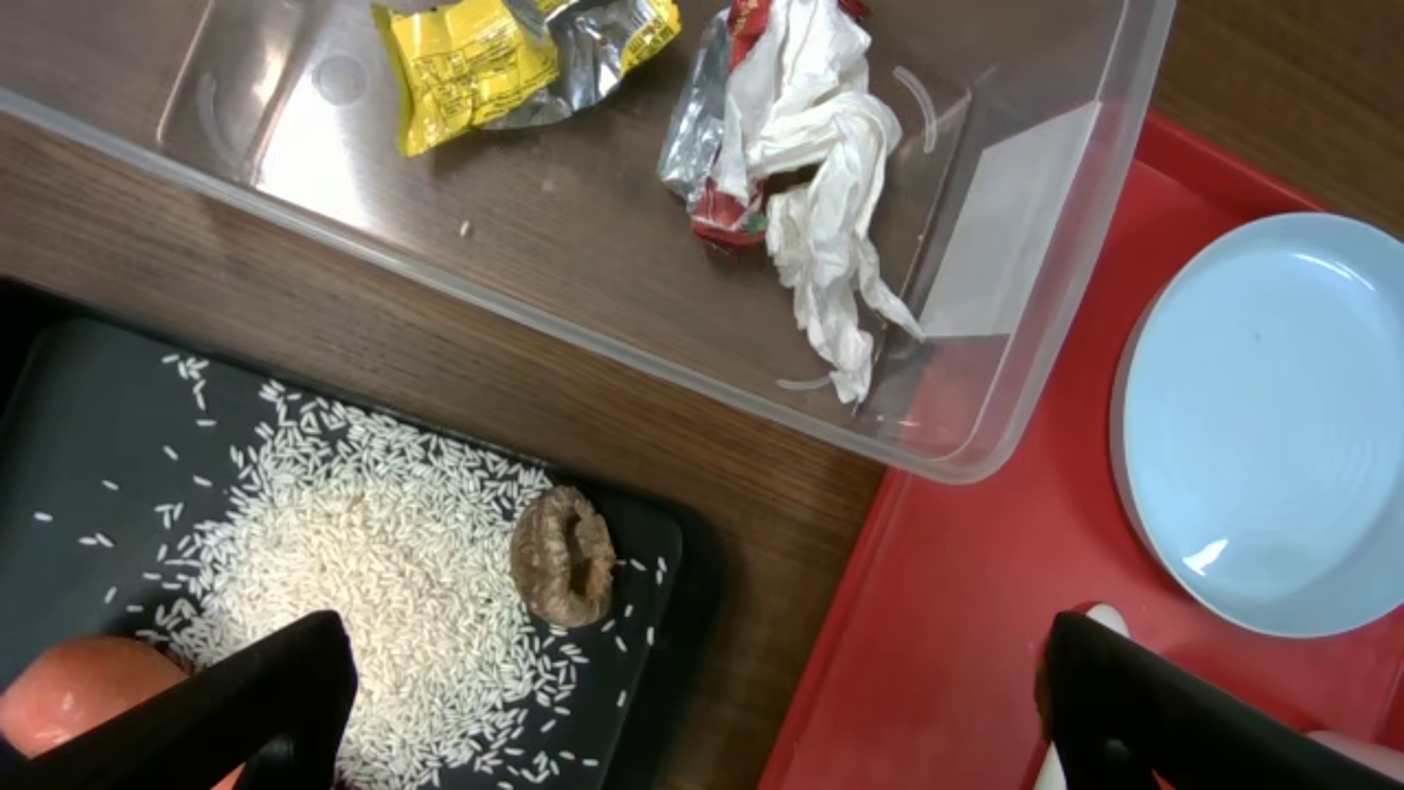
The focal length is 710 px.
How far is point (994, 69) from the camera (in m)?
0.306
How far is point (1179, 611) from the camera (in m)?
0.322
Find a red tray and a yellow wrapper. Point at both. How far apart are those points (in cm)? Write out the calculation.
Red tray: pixel (981, 556), depth ≈ 30.7 cm
Yellow wrapper: pixel (470, 62), depth ≈ 25.1 cm
Offset in the image plane ≈ 27.7 cm
Depth offset = 30.7 - 25.1 = 5.6 cm
Distance = √(offset in the image plane² + depth offset²) = √(27.7² + 5.6²) = 28.3 cm
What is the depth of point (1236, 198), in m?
0.322
